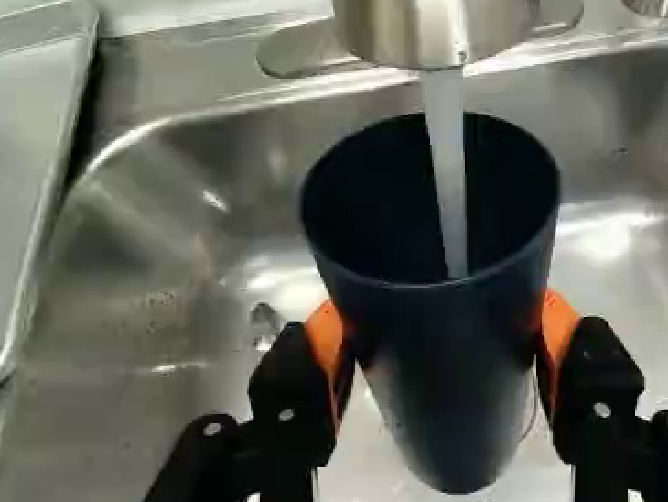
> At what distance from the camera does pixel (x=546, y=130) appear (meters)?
0.349 m
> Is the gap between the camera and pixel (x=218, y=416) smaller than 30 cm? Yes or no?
yes
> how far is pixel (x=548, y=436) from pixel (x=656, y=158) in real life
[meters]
0.283 m
